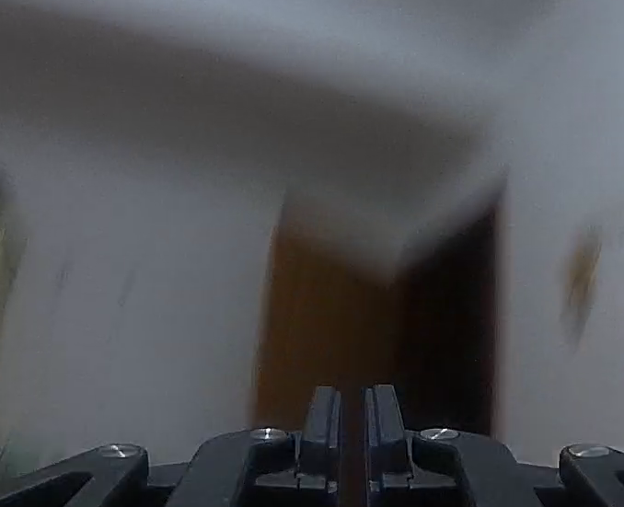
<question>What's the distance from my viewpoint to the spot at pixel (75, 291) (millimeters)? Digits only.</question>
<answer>2669</answer>
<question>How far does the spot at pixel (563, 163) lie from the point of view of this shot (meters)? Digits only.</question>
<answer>2.065</answer>
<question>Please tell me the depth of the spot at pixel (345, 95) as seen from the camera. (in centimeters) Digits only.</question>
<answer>287.2</answer>
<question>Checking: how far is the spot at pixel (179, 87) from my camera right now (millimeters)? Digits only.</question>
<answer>3067</answer>
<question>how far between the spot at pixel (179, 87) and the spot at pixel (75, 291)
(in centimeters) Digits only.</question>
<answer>105.3</answer>
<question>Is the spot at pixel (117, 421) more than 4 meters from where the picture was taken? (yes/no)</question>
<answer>No</answer>
